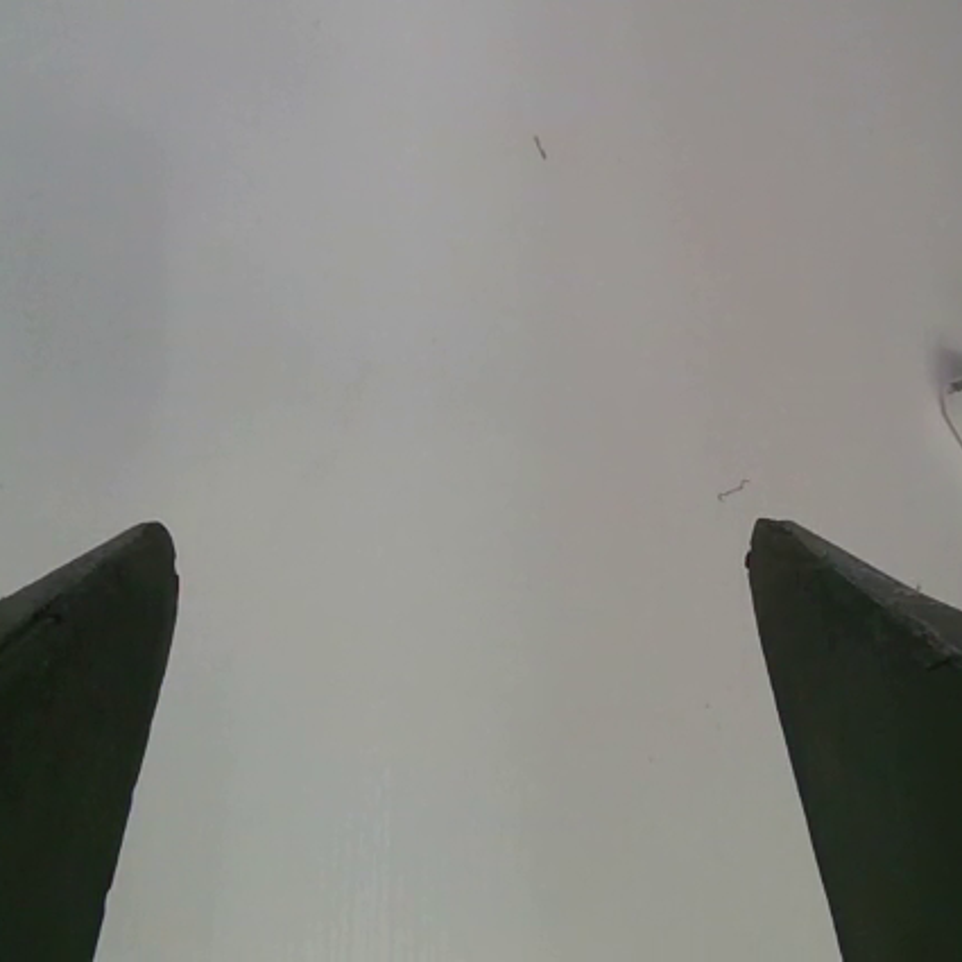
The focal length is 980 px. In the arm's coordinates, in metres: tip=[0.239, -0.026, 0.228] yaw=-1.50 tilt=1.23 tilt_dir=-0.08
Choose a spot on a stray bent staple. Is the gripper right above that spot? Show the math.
Stray bent staple: at (734, 490)
Spot straight below the gripper: (216, 659)
Error right in the picture ≈ 0.234 m
Error up in the picture ≈ 0.087 m
Picture right, in the arm's axes = (cos(yaw), sin(yaw)) = (cos(-1.50), sin(-1.50)) = (0.071, -0.997)
Picture up, in the arm's axes = (-sin(yaw), cos(yaw)) = (0.997, 0.071)
Move = error right * picture right + error up * picture up = 0.234 * (0.071, -0.997) + 0.087 * (0.997, 0.071) = (0.103, -0.227) m
Target = tip + move = (0.239, -0.026) + (0.103, -0.227) = (0.342, -0.253) m
Length of the move = sqrt(0.103^2 + (-0.227)^2) = 0.249 m
Lined up (within 0.02 m)? 0.249 >= 0.02, so no
